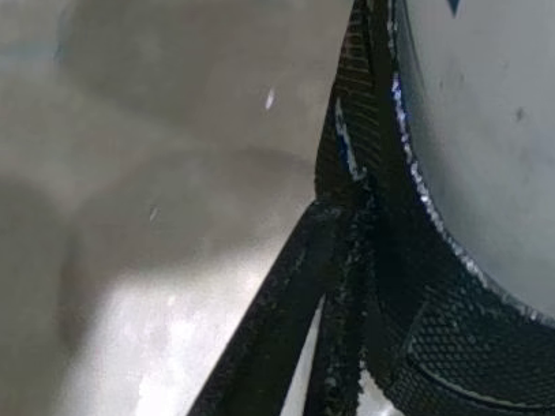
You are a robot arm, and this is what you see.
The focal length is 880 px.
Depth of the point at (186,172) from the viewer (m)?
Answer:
Roughly 0.298 m.
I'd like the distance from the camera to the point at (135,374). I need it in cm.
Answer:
It's roughly 26.6 cm from the lens.
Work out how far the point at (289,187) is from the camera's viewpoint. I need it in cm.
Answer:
The camera is 29.9 cm from the point at (289,187).
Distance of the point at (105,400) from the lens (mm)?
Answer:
It's roughly 262 mm from the lens.
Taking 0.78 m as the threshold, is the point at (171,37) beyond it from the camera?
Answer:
no
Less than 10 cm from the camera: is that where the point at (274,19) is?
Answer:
no
